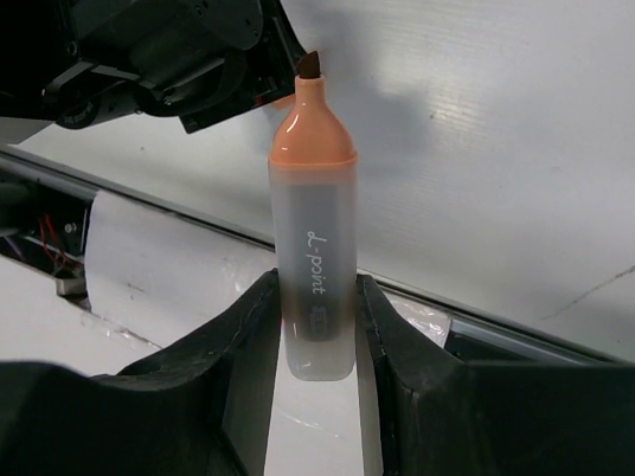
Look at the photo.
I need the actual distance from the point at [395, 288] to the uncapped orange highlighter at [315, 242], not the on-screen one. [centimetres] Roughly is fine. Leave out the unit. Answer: 28
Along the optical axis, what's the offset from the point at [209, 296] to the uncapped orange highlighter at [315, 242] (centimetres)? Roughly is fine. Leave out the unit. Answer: -35
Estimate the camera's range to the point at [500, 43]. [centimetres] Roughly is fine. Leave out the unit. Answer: 33
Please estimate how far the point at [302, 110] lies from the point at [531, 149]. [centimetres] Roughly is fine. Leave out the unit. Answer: 27
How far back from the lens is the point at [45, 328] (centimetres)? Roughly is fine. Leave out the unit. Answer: 60
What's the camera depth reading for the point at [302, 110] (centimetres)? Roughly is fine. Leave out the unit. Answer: 11
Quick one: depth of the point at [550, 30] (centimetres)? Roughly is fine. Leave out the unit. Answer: 32
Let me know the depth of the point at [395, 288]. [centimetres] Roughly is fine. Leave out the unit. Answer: 39
